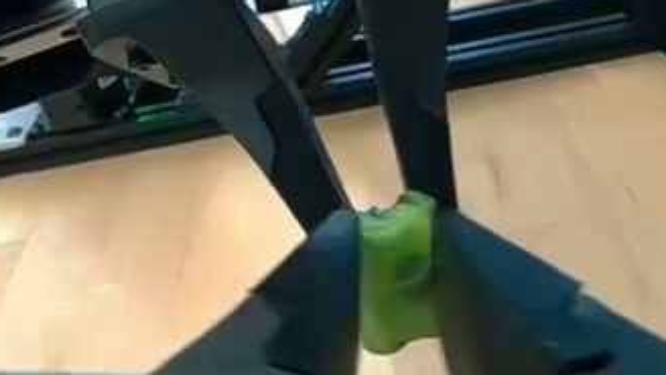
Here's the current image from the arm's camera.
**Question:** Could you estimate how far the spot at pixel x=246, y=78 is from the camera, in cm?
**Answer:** Estimated at 12.7 cm.

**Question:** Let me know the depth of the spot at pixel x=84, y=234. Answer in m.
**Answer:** The spot at pixel x=84, y=234 sits about 0.367 m away.

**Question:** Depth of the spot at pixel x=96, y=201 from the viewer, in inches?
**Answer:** Looks like 15.3 in.

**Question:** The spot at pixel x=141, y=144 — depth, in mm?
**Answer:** Looks like 419 mm.

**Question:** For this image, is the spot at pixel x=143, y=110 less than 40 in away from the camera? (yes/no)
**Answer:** Yes

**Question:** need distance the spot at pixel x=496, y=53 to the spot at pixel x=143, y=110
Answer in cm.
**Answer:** It's about 22.4 cm.

